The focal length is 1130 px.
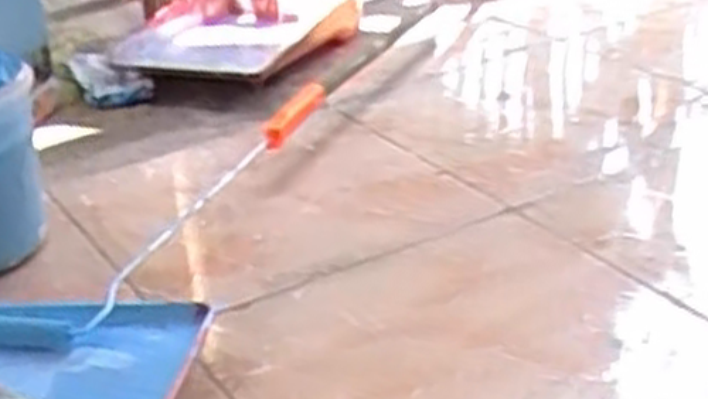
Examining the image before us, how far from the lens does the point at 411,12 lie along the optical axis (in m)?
1.969

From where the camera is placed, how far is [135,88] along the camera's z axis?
5.527ft

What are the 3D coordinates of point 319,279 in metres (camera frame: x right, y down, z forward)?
(-0.035, 0.082, 1.153)

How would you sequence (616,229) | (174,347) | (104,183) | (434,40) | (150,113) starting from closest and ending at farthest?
1. (174,347)
2. (616,229)
3. (104,183)
4. (150,113)
5. (434,40)

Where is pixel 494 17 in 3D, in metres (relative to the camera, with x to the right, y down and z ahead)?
(0.230, -0.296, 1.865)

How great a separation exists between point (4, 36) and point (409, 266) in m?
0.832

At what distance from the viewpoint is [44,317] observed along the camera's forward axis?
0.988 metres

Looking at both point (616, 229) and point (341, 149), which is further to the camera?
point (341, 149)

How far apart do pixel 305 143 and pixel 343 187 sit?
160 mm

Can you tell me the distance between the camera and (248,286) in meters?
1.147

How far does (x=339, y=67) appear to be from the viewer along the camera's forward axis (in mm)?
1599

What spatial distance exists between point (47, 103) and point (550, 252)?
89.5 centimetres

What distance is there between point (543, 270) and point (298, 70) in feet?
2.145

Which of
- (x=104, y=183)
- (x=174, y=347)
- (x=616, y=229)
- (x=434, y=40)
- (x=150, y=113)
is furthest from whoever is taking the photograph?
(x=434, y=40)

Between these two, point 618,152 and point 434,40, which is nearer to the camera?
point 618,152

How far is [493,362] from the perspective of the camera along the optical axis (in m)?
0.986

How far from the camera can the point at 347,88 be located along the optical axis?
1680mm

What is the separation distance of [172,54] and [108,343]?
28.82 inches

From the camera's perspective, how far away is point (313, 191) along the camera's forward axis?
1.337m

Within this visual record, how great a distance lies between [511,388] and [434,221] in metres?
0.327

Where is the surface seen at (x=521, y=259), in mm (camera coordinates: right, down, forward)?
(168, 61, 1131)

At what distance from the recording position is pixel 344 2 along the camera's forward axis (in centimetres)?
186.9

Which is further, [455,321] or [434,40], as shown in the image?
[434,40]
